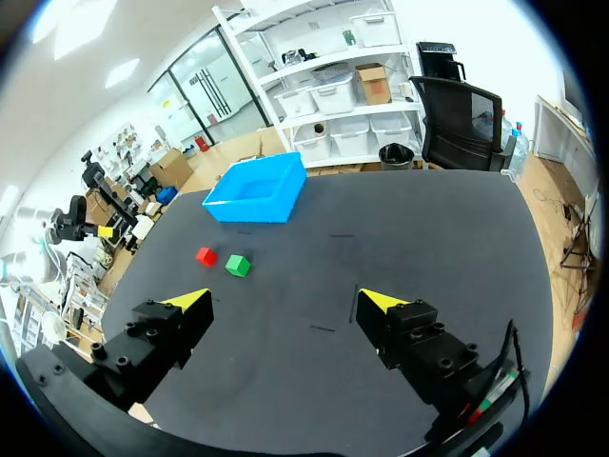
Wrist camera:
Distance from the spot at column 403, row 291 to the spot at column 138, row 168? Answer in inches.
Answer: 180.3
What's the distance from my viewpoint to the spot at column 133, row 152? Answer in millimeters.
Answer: 3375
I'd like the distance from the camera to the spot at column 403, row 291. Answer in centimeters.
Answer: 23.4
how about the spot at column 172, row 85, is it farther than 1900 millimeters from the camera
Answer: yes
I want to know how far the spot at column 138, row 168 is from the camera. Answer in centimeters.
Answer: 313.2
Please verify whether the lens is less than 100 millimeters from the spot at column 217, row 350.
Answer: no
